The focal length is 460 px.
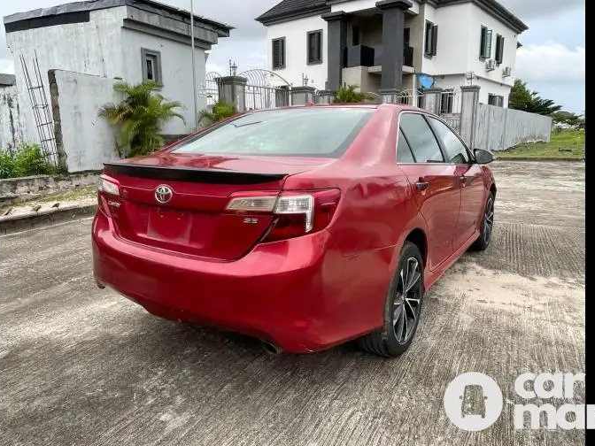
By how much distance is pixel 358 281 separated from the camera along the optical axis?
2.21m

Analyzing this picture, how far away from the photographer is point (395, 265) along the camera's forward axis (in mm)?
2470

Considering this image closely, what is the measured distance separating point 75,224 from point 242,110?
684 centimetres

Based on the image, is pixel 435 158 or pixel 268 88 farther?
pixel 268 88

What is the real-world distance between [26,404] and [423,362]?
2.10m

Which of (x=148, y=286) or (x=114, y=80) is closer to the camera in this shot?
(x=148, y=286)

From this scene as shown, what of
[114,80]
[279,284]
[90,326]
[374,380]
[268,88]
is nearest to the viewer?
[279,284]

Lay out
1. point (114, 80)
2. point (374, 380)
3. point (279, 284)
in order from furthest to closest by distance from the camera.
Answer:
point (114, 80), point (374, 380), point (279, 284)

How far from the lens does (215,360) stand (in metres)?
2.65

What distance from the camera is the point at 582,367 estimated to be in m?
2.63

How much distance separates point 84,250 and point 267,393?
341 centimetres

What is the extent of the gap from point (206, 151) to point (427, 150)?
1548mm

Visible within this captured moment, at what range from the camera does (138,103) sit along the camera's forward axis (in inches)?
381

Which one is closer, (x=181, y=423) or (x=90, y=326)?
(x=181, y=423)

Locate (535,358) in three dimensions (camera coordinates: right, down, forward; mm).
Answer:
(1375, 787, 2718)

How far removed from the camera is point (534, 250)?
5.01m

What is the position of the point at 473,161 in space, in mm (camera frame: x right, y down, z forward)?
(1588, -556, 4236)

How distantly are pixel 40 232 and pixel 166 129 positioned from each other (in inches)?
240

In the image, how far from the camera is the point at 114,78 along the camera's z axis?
10.3 m

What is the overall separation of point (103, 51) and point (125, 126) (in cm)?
271

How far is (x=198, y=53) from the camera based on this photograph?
1270 cm

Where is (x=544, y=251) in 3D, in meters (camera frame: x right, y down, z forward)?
(2.62, 0.30, 4.97)

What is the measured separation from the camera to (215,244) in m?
2.12
